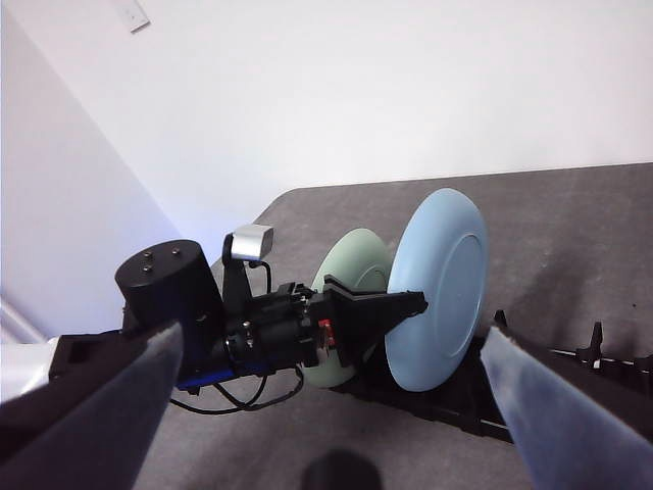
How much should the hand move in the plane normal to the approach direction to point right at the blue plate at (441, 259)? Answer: right by 9.2 centimeters / down by 8.4 centimeters
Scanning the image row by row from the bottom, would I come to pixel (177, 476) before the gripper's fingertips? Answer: yes
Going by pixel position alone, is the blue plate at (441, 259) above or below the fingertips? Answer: above
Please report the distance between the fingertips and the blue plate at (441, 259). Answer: 27.7 centimeters
